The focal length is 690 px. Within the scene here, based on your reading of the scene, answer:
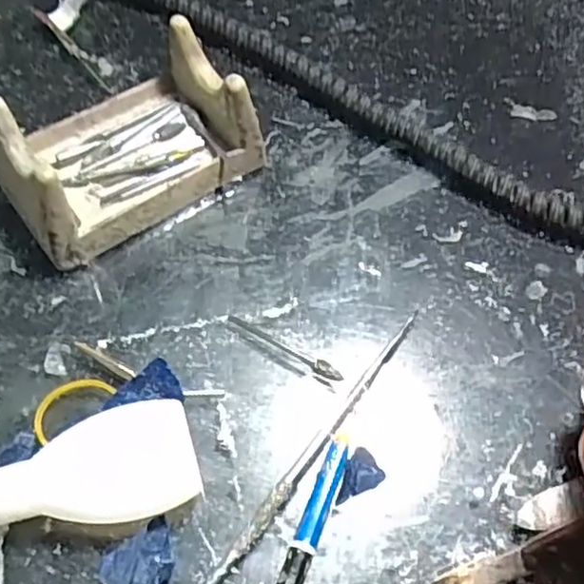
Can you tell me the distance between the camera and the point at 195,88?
0.29 metres

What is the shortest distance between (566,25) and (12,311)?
305 millimetres

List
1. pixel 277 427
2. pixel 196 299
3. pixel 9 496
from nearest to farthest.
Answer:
pixel 9 496 < pixel 277 427 < pixel 196 299

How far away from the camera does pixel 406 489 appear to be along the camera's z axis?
0.23 metres

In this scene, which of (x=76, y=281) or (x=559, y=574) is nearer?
(x=559, y=574)

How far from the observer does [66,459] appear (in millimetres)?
216

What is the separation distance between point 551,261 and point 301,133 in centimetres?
12.2

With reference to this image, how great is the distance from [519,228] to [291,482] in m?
0.14

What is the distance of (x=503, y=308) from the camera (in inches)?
10.58

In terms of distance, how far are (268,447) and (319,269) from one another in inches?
3.02

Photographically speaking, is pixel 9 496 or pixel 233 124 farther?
pixel 233 124

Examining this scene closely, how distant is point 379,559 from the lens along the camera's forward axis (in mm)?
220

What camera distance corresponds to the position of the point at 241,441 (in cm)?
23.7

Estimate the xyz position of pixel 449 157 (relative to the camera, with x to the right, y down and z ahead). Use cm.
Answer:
(6.7, -5.8, 29.7)

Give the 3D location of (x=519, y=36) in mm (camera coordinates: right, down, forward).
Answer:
(116, -130, 354)

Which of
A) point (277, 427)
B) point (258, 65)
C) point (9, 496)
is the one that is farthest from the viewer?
point (258, 65)

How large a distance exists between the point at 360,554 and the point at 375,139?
178mm

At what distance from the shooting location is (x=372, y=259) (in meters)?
0.28

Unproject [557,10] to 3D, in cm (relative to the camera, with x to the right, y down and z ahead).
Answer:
(14.0, -14.8, 36.5)

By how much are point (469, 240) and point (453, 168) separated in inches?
1.28

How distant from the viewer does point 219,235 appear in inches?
11.13

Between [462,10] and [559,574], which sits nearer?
[559,574]

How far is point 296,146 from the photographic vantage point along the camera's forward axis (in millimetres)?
309
